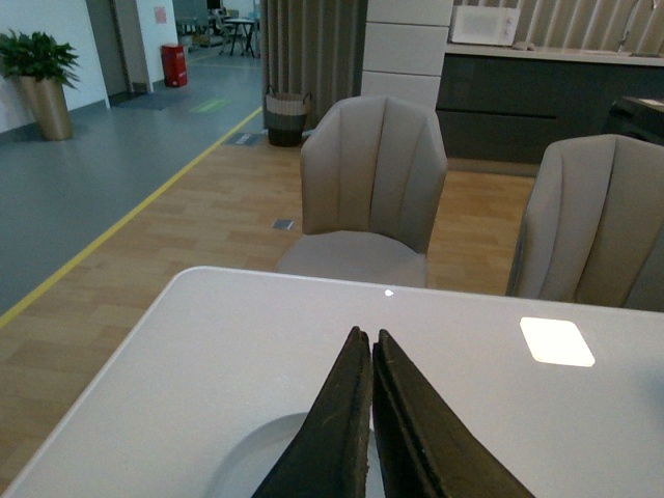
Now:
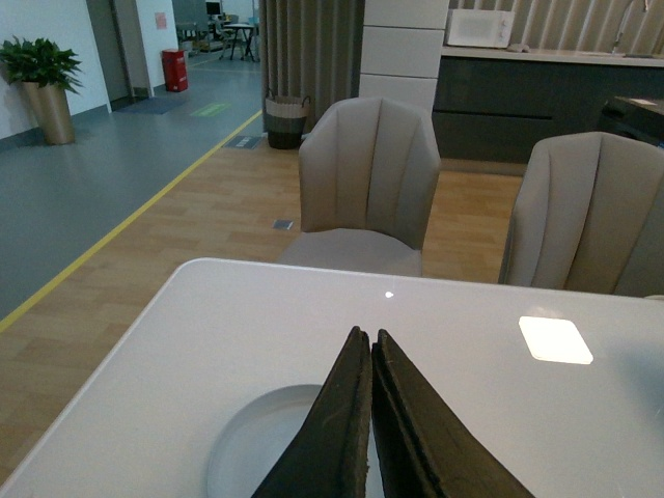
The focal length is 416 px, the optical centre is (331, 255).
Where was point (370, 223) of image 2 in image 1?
[374, 226]
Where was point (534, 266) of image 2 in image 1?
[545, 271]
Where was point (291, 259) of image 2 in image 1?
[291, 263]
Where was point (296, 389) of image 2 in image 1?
[299, 415]
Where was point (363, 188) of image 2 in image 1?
[367, 190]
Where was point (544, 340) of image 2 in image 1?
[562, 359]
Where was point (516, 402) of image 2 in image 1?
[535, 428]
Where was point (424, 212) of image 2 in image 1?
[430, 215]
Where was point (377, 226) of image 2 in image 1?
[380, 229]
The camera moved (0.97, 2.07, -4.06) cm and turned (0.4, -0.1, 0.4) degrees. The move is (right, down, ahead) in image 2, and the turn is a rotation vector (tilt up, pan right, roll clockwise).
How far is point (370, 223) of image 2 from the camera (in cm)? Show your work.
Same point in image 1: (374, 226)
Lens distortion: small
Without the rotation = (374, 226) rotated by (-0.4, 0.1, -0.4) degrees = (375, 229)
Parallax in y = 229 - 223 = 6 px, too small to triangulate
Estimated depth ≈ 137.6 cm
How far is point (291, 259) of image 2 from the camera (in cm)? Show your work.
Same point in image 1: (291, 263)
Lens distortion: small
Without the rotation = (291, 263) rotated by (-0.4, 0.1, -0.4) degrees = (292, 266)
Parallax in y = 266 - 259 = 7 px, too small to triangulate
Estimated depth ≈ 129.7 cm
